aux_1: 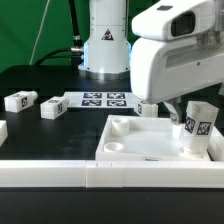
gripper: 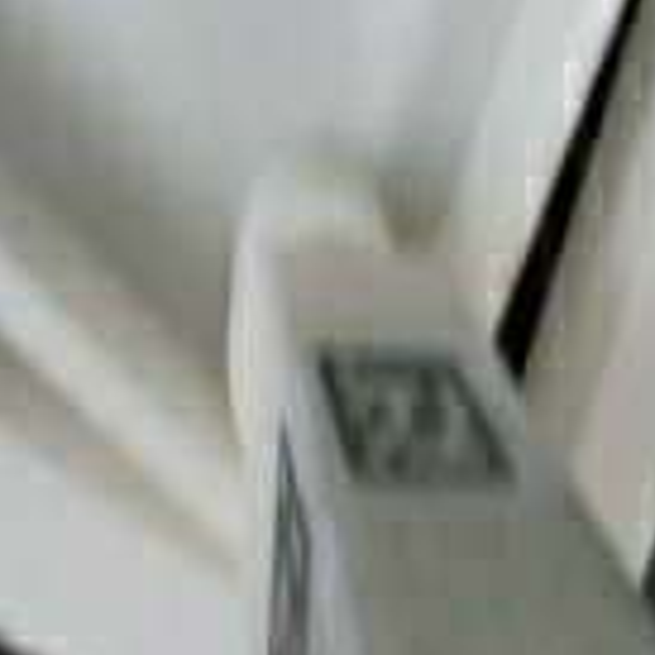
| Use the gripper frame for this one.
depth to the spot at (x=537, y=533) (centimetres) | 8.6 |
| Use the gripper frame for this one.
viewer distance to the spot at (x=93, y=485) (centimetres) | 13.5 |
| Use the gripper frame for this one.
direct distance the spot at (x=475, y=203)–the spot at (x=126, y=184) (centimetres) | 6.9 |
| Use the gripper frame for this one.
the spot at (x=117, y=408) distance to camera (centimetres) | 13.4 |
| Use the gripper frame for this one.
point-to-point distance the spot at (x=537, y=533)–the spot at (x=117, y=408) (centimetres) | 7.8 |
